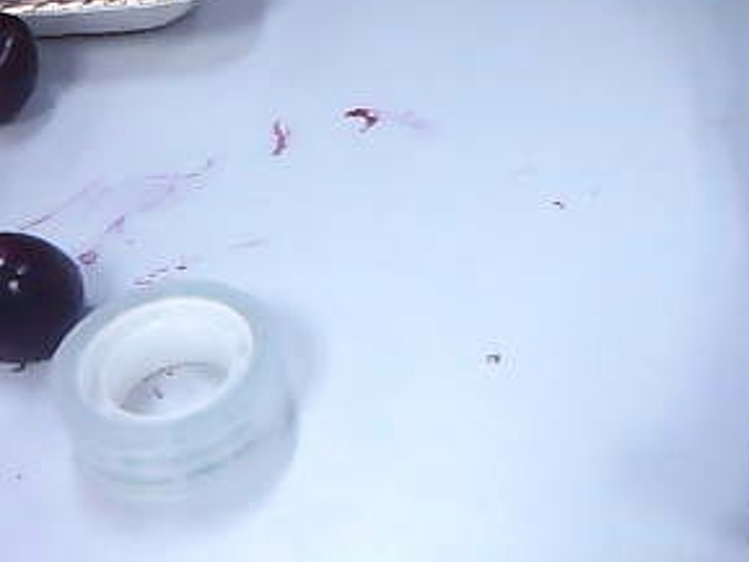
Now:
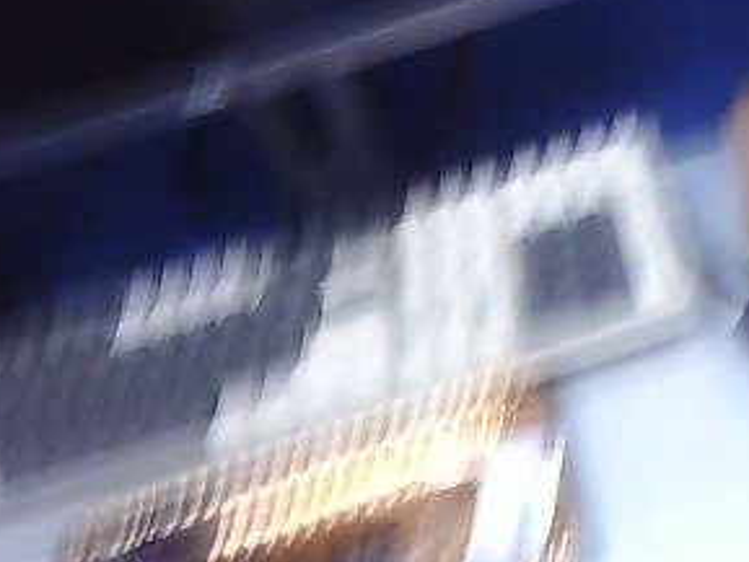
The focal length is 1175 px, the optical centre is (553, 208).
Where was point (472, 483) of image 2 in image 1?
out of view
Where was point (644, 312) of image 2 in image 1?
out of view
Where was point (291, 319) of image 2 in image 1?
out of view
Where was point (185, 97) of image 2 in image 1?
out of view
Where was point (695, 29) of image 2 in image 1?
out of view
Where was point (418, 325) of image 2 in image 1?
out of view
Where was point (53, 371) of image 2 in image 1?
out of view
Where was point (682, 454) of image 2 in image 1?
out of view
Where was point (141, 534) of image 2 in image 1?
out of view
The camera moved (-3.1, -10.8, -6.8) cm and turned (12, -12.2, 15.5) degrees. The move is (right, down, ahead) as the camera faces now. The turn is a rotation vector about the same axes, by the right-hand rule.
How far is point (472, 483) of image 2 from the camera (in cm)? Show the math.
Same point in image 1: out of view, so can't triangulate
Estimated depth ≈ 49.2 cm
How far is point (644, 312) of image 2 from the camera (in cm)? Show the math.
Same point in image 1: out of view, so can't triangulate
Estimated depth ≈ 53.8 cm
